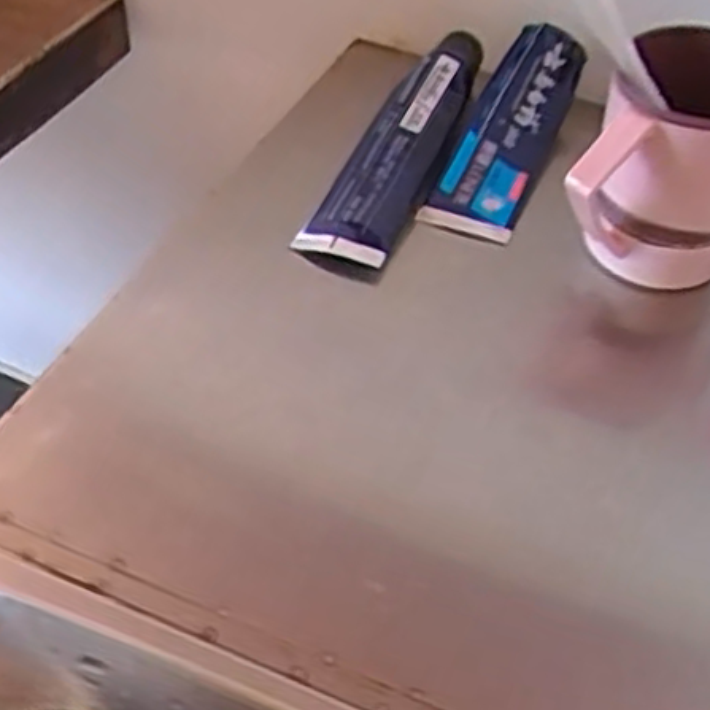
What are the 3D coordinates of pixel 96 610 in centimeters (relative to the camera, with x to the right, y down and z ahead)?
(-9.9, 9.8, 38.6)

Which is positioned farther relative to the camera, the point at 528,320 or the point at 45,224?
the point at 45,224

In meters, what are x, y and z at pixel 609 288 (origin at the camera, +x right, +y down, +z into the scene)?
(0.131, -0.034, 0.517)

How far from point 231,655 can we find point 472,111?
371 millimetres

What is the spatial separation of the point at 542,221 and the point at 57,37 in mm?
390

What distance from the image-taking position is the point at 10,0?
75.9 cm

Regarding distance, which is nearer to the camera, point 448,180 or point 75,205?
point 448,180

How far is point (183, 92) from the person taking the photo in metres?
0.935

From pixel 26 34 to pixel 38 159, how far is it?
334 millimetres

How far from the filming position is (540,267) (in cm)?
53.4

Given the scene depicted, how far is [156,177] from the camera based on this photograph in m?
1.007

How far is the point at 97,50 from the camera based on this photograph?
29.90 inches

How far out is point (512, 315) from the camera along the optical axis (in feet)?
1.753

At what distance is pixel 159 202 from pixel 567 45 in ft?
1.752

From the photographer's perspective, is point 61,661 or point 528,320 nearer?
point 61,661

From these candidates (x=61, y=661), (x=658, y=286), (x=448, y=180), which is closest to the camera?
(x=61, y=661)

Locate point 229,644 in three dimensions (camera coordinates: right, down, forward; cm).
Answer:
(-4.7, 10.9, 37.9)

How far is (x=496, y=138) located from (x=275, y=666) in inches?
13.97

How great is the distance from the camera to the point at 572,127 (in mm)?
616

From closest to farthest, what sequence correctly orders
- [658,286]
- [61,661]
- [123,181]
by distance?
[61,661]
[658,286]
[123,181]

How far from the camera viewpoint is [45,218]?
3.639ft

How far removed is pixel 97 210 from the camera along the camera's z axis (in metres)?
1.069

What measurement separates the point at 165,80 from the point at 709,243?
1.952 feet
